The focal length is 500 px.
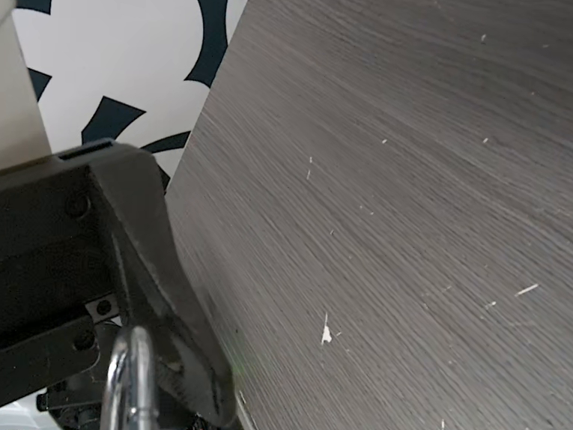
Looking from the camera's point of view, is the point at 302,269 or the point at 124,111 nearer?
the point at 302,269

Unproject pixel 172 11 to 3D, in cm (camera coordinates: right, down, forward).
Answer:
(-13.6, -21.9, 59.9)

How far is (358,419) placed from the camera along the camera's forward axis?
13.11 inches

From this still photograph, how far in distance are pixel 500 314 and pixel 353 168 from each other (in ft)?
0.46

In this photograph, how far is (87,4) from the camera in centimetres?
54.8

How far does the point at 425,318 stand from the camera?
12.51 inches

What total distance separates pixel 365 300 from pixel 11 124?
0.26 m

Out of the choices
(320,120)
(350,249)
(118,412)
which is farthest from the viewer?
(320,120)

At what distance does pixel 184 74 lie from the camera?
64.3 centimetres

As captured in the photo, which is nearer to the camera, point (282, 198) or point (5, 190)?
point (5, 190)

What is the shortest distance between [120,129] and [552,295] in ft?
1.67

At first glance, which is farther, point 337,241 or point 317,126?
point 317,126

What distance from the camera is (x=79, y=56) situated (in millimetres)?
568

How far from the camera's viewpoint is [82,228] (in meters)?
0.15

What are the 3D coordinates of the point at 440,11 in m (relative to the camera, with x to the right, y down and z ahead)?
(0.086, -0.114, 0.367)

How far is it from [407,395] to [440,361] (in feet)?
0.09

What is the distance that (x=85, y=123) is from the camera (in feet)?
1.99

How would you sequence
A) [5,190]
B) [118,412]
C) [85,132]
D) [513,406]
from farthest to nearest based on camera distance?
[85,132] → [513,406] → [5,190] → [118,412]

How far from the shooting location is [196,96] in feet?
2.18

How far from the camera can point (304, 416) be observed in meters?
0.37

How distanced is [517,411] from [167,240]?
0.691 ft

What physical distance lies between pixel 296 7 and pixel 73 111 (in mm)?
285

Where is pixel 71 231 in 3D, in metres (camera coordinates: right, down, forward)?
(-0.066, 0.004, 0.146)
